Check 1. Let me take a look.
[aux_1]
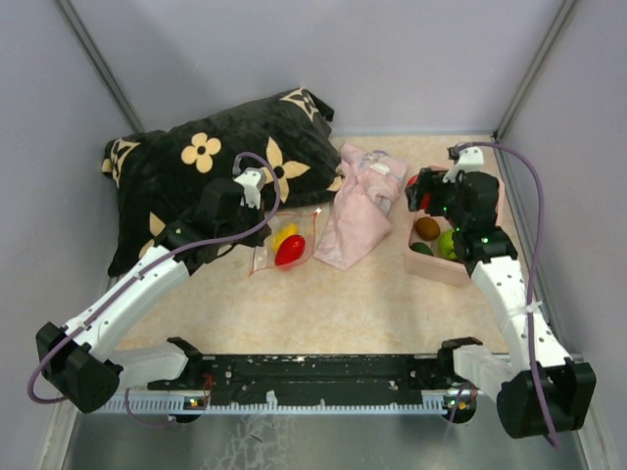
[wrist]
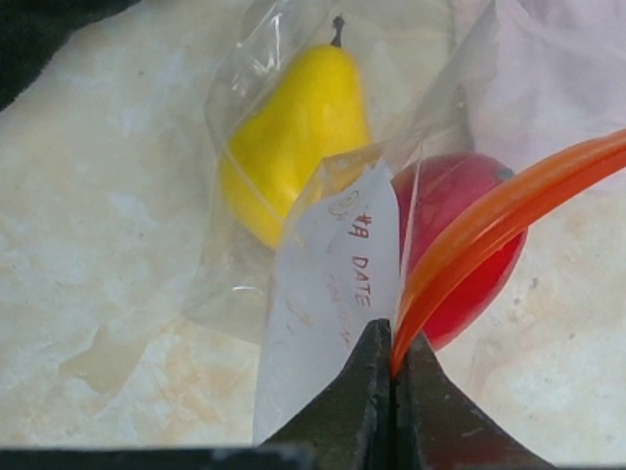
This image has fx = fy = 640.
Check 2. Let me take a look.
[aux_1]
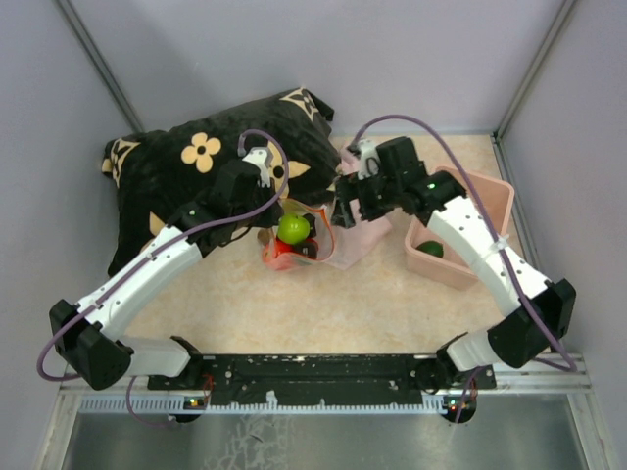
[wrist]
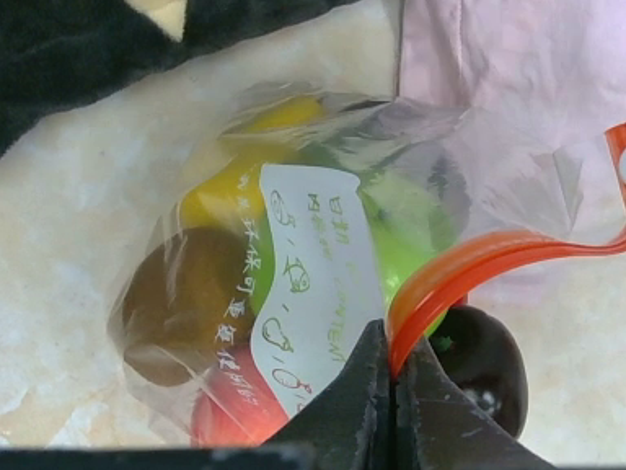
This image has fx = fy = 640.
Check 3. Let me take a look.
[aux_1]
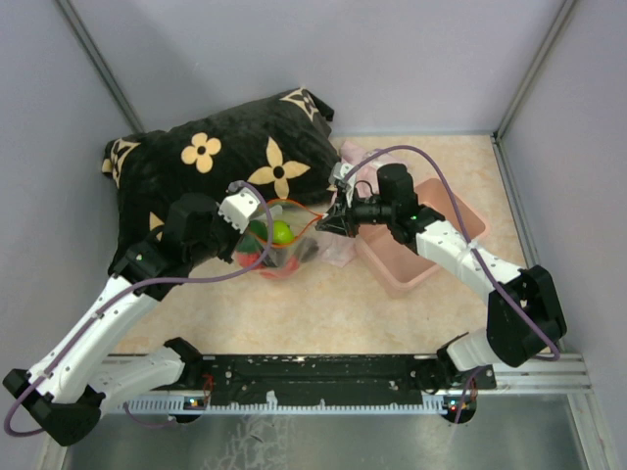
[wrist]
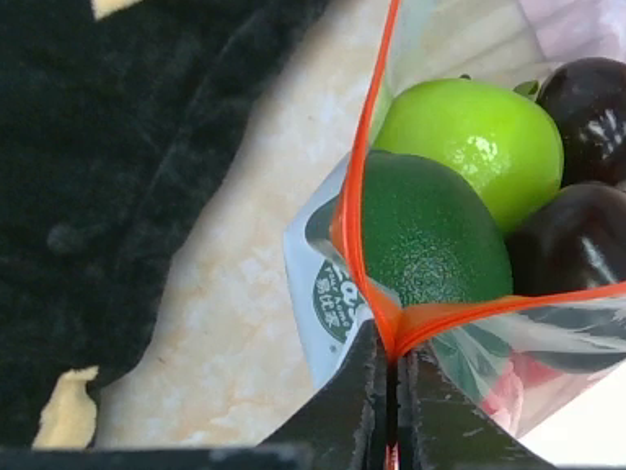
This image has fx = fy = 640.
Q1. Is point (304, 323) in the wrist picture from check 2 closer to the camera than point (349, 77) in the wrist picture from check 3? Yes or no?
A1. Yes

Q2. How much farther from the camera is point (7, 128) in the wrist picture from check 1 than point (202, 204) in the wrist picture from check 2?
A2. 0.056 m

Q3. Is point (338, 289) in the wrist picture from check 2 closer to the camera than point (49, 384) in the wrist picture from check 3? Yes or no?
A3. Yes

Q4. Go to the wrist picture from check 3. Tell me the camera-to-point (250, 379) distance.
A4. Approximately 0.426 m

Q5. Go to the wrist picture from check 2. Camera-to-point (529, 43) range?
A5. Approximately 0.330 m

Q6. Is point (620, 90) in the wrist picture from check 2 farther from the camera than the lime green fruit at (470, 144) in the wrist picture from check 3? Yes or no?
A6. Yes

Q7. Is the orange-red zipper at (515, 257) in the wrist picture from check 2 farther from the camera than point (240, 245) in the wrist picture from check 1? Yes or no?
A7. No

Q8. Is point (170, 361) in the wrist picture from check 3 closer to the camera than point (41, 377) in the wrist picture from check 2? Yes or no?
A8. No

